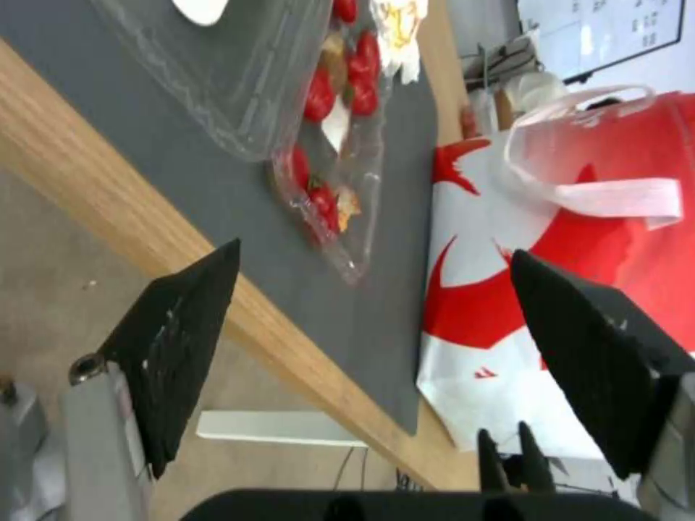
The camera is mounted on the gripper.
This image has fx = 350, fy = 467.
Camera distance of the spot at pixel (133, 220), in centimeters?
approximately 14.8 cm
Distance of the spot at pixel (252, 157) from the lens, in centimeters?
approximately 19.3 cm
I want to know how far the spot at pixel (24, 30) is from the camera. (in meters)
approximately 0.122 m
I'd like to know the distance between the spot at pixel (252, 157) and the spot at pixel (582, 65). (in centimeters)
approximately 415.1 cm
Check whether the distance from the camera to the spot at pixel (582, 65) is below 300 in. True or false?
true
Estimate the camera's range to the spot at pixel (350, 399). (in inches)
approximately 11.0 in
